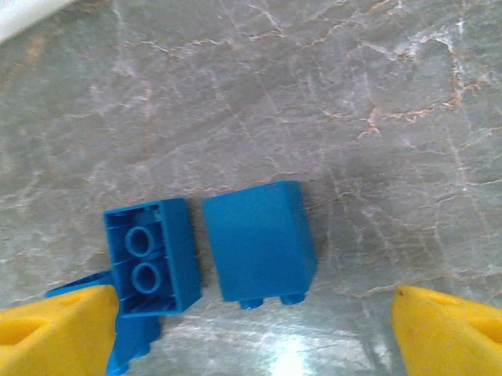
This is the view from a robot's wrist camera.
Prompt: If the gripper's shell got scuffed by the blue brick at pixel column 136, row 332, which side, left or right in the camera's view, would the scuff most likely be on?
Response: left

Prompt: If you cut the photo vertically between the blue lego at pixel column 260, row 239 and the blue brick at pixel column 136, row 332, would the blue brick at pixel column 136, row 332 be on the right-hand piece?
Response: no

